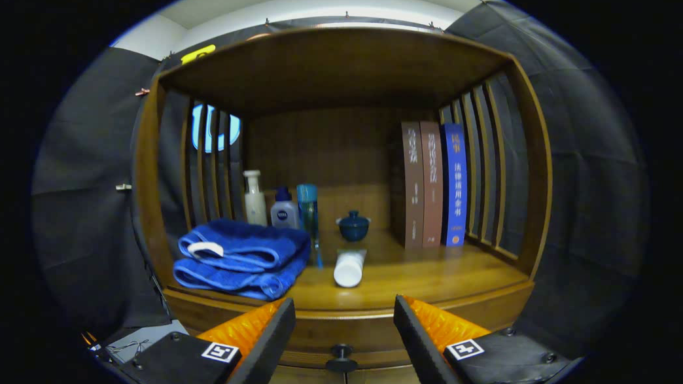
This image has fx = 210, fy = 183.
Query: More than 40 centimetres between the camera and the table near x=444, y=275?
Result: No.
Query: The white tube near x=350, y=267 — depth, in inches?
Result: 9.6 inches.
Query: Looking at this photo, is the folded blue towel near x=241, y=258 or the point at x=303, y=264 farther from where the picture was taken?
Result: The point at x=303, y=264.
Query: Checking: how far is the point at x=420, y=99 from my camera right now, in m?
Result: 0.446 metres.
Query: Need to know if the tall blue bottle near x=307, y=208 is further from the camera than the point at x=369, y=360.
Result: Yes.
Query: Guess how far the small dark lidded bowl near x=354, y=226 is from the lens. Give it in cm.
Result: 42.4 centimetres.
